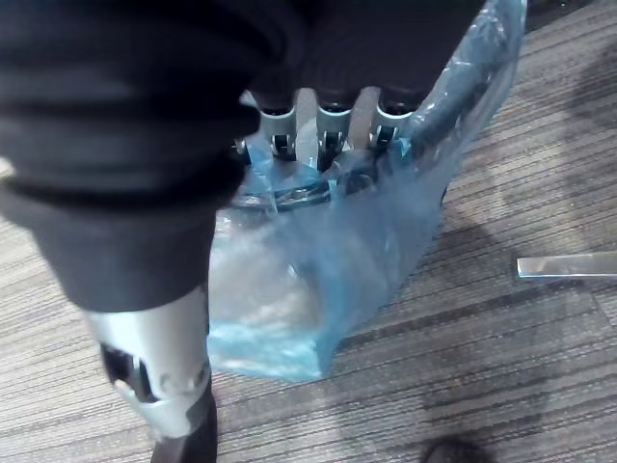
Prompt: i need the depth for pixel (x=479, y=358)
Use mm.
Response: I'd say 347 millimetres.

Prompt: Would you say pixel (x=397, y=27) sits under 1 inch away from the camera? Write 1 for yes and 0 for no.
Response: 0

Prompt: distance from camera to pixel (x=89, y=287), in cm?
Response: 9.4 centimetres from the camera.

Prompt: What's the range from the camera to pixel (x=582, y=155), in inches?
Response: It's 15.6 inches away.

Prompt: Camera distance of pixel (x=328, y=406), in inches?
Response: 14.1 inches.

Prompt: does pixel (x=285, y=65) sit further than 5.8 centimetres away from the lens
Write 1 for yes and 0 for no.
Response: 1

